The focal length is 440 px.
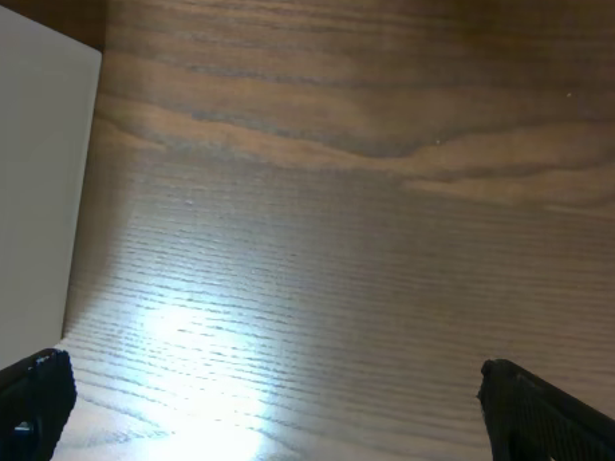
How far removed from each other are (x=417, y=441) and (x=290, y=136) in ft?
0.669

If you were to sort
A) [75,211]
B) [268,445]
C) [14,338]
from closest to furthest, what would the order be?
1. [14,338]
2. [75,211]
3. [268,445]

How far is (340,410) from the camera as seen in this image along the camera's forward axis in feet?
0.902

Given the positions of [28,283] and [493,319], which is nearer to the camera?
[28,283]

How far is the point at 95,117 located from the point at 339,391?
224 millimetres

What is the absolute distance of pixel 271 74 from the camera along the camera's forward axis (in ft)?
0.800

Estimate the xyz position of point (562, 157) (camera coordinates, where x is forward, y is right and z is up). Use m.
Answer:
(0.247, 0.138, 0.040)

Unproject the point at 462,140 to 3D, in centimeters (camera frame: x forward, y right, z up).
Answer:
(24.7, 8.5, 5.0)

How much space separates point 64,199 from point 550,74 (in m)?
0.280

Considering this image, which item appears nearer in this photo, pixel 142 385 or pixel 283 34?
pixel 283 34

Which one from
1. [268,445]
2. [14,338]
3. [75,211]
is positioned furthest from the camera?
[268,445]

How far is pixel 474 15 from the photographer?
9.32 inches

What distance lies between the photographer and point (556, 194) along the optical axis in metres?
0.251

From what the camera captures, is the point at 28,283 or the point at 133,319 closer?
the point at 28,283

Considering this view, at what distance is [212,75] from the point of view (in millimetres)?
245

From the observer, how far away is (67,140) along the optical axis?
0.231 m

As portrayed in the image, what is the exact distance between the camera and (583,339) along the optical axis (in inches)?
10.36

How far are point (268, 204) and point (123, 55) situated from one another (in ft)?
0.396

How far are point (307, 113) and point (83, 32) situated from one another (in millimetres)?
139

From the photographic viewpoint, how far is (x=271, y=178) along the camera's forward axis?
0.253 meters

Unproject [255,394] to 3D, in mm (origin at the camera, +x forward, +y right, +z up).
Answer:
(275, -34, -105)

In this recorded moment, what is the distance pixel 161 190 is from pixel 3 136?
0.090 m

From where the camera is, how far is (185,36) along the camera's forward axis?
24.2 centimetres
